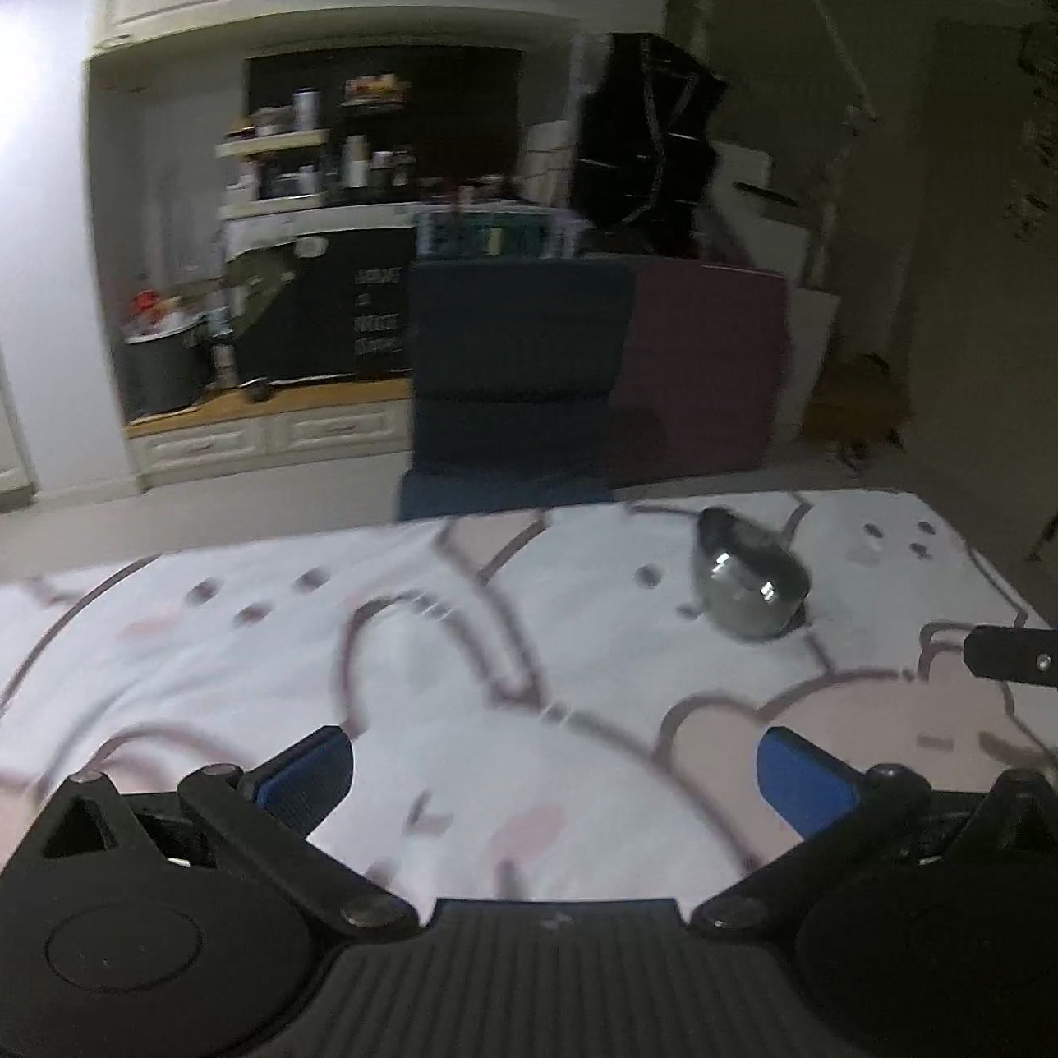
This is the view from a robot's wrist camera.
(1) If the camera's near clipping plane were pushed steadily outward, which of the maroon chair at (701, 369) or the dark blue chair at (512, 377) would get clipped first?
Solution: the dark blue chair
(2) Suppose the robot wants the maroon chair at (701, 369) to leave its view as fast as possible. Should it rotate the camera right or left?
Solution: left
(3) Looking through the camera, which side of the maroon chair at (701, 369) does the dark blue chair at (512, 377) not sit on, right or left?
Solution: right
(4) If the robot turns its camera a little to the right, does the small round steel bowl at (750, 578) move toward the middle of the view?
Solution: yes
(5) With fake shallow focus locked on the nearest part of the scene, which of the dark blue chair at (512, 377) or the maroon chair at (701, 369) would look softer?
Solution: the maroon chair
